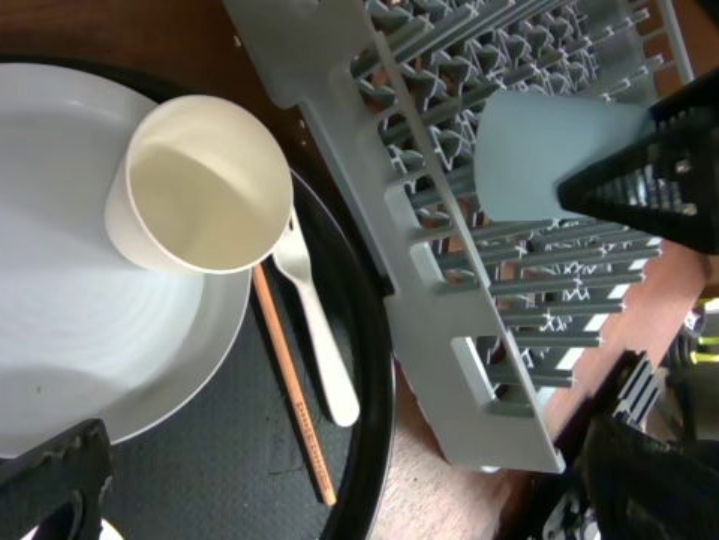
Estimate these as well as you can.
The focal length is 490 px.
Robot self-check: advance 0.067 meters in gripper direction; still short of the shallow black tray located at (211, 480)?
Yes.
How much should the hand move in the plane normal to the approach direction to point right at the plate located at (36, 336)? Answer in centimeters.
15.5 centimeters to the left, then 6.1 centimeters down.
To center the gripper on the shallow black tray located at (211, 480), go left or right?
Left.
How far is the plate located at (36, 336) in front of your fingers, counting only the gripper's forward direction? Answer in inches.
5.0 inches.
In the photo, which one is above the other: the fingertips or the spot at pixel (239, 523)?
The fingertips.
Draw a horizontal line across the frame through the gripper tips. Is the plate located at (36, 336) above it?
Yes.
